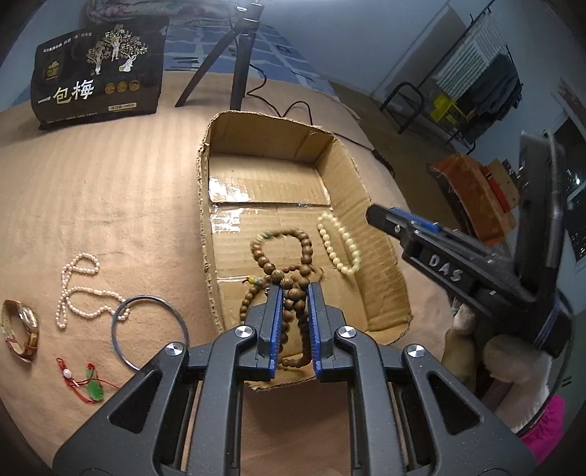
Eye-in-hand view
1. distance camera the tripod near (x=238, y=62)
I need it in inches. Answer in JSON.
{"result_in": 9.2}
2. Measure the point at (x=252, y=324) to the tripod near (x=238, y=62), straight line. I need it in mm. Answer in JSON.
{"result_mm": 308}
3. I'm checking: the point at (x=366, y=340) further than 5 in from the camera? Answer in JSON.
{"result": false}
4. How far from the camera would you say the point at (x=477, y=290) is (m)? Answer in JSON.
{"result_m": 0.078}
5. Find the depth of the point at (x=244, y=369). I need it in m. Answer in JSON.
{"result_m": 0.066}
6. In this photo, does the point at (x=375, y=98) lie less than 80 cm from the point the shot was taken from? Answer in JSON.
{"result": false}
